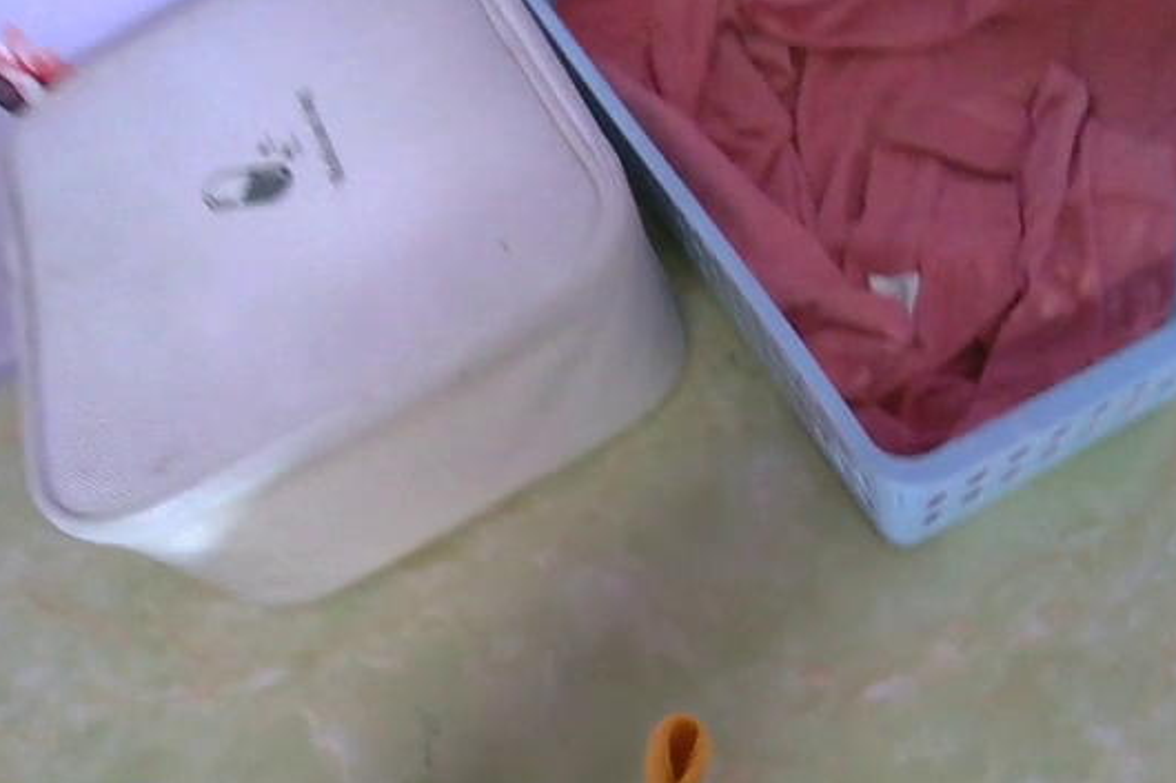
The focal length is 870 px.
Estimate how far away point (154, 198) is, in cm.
33.9
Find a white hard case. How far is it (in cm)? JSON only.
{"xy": [340, 287], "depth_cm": 29.6}
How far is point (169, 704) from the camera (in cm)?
35.1
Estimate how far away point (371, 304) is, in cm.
28.9
